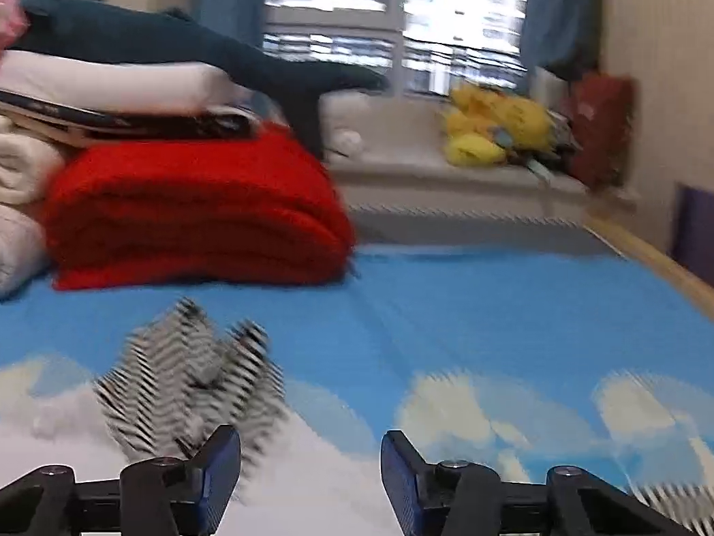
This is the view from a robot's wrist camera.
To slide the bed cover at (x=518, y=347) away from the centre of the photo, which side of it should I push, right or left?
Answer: left
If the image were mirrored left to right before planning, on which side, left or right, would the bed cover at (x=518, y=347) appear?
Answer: left
